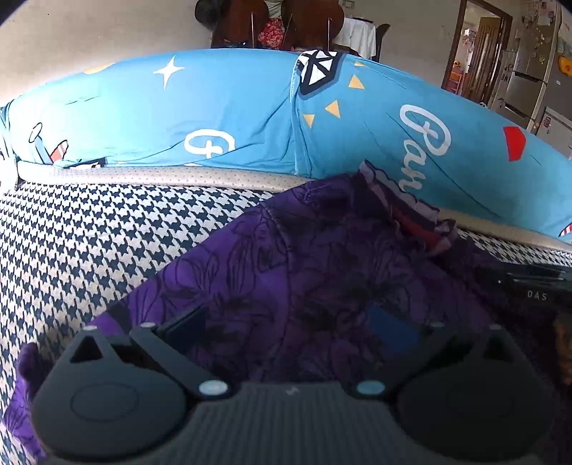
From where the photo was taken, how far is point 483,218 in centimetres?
34.5

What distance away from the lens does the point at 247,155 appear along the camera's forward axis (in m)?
0.34

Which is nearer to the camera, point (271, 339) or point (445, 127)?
point (271, 339)

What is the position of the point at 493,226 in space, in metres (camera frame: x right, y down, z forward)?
(0.323, -0.034, 0.337)

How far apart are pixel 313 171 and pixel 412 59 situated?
3776 millimetres

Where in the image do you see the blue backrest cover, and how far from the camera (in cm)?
[232,118], 31.2 cm

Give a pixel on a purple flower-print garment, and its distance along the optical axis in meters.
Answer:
(304, 271), 0.235 meters

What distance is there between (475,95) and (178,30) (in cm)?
413.5

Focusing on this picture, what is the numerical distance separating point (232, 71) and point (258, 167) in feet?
0.45

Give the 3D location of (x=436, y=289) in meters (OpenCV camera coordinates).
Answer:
(0.134, 0.039, 0.219)

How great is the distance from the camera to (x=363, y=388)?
2.34 inches

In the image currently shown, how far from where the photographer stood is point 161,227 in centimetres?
27.3

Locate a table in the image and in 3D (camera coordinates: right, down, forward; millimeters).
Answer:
(360, 39), at (447, -1363, 1312)

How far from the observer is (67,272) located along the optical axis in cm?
21.8

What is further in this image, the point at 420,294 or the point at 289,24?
the point at 289,24

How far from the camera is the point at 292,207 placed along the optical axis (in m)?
0.28

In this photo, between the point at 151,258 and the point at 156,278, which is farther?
the point at 151,258

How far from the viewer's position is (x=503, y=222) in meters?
0.34

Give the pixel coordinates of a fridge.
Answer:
[528, 82]

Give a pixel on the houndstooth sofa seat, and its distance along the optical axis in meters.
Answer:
(89,233), 0.258 meters

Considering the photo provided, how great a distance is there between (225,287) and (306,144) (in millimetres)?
207

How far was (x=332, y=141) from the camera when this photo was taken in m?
0.32
